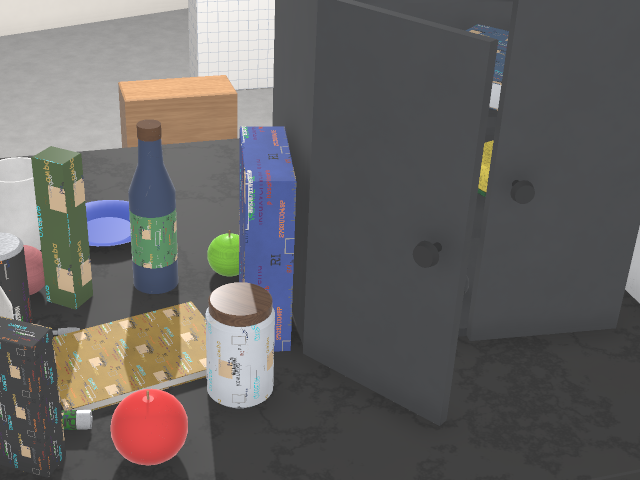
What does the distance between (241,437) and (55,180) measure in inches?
15.16

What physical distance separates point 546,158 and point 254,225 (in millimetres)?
343

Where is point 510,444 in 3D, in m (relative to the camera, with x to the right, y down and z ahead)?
(0.209, 0.224, 1.086)

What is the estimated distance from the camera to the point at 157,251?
1286mm

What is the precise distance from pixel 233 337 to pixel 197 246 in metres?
0.387

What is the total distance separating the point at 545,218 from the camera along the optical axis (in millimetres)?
1179

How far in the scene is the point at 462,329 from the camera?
1256mm

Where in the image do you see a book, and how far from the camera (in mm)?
(130, 357), 1175 mm

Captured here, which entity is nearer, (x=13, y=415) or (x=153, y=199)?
(x=13, y=415)

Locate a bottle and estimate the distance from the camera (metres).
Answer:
(152, 215), 1.258 metres

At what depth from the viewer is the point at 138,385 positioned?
1.130m

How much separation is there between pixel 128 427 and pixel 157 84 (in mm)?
1714

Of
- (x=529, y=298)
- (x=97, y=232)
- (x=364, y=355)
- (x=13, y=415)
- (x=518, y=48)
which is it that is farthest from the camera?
(x=97, y=232)

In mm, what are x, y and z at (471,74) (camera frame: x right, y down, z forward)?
(139, -152, 910)

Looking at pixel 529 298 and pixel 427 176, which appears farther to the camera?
pixel 529 298

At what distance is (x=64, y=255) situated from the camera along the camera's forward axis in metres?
1.240

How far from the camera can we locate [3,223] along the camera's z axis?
1367mm

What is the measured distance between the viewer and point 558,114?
1.112m

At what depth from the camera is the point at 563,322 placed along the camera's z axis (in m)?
1.265
